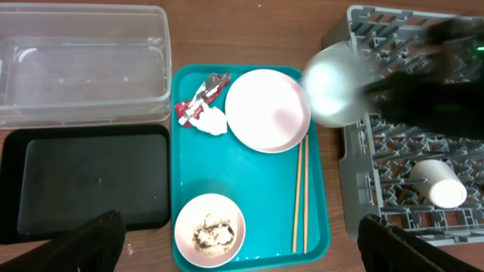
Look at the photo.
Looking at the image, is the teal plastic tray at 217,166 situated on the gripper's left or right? Left, judging by the image.
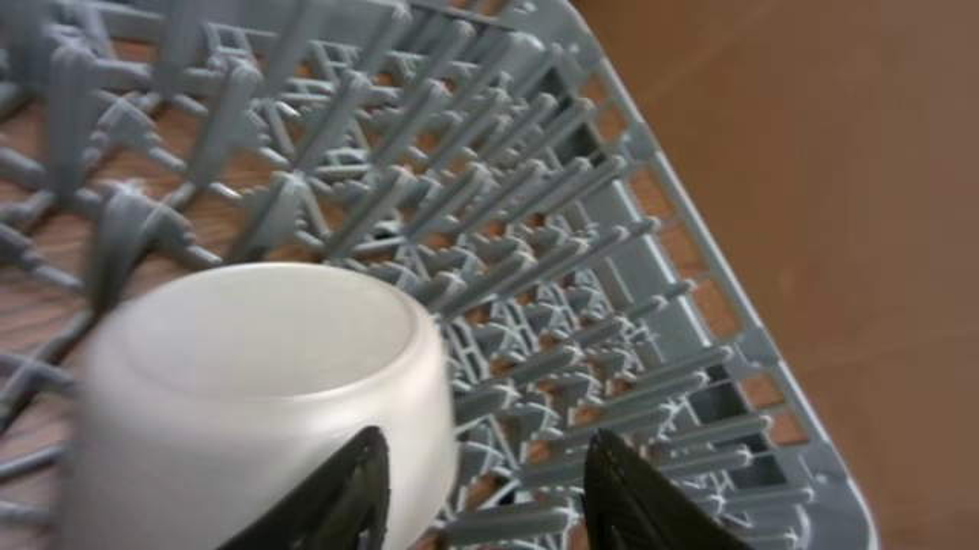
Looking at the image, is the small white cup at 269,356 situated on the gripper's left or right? Left, judging by the image.
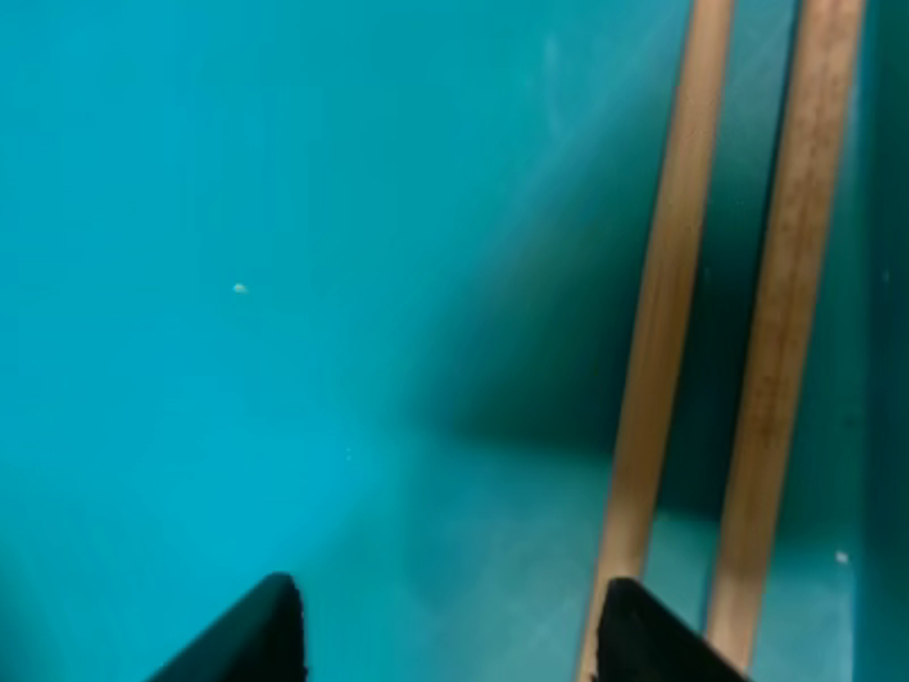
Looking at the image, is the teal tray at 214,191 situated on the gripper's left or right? Left, judging by the image.
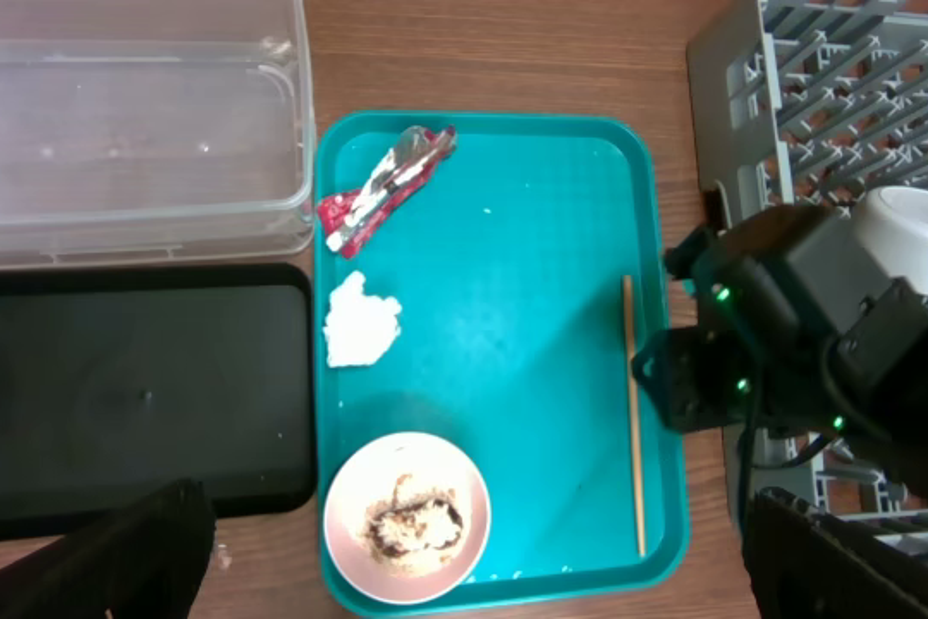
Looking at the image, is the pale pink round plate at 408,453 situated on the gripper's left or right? Left, judging by the image.
